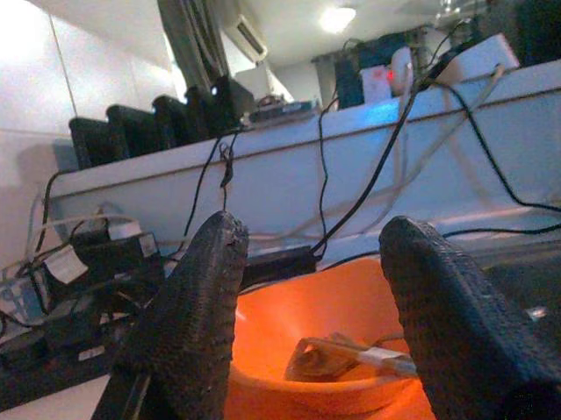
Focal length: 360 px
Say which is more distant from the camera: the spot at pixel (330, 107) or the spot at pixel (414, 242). The spot at pixel (330, 107).
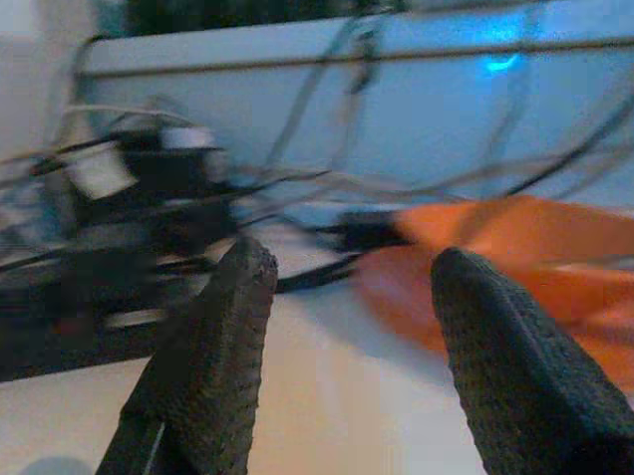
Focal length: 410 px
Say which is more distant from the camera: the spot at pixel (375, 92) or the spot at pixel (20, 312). The spot at pixel (375, 92).
